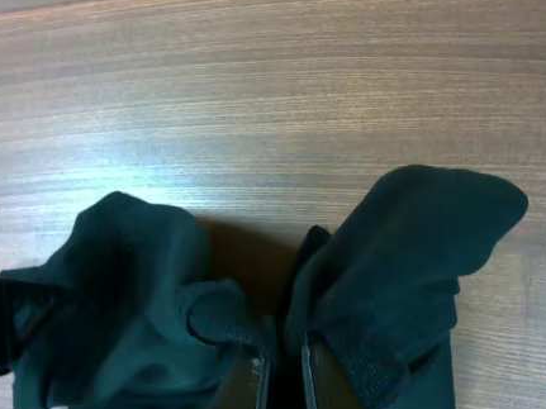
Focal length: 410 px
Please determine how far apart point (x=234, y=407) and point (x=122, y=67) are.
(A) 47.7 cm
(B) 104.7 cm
A
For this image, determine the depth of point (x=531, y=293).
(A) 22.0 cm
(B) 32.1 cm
B
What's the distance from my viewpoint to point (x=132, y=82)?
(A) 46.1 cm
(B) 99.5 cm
A
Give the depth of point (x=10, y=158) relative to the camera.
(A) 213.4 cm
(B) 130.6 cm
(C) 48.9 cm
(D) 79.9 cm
C
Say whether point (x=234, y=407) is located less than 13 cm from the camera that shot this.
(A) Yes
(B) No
A
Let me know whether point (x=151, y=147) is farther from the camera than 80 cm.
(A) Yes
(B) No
B
